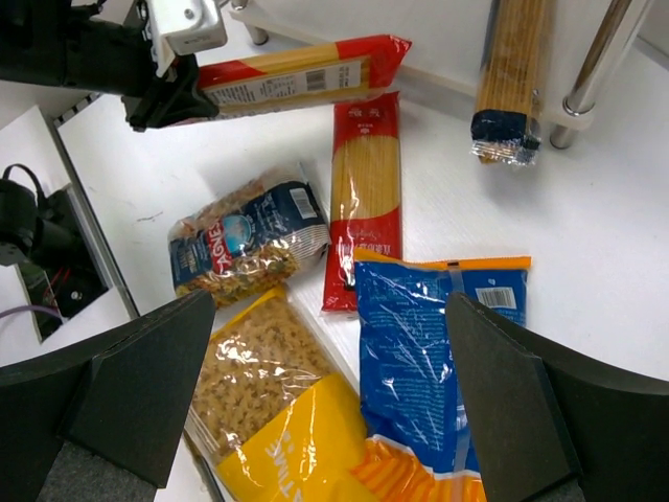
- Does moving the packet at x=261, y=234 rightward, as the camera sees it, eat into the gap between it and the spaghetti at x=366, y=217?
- yes
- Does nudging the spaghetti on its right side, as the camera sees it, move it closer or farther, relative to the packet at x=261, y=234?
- closer
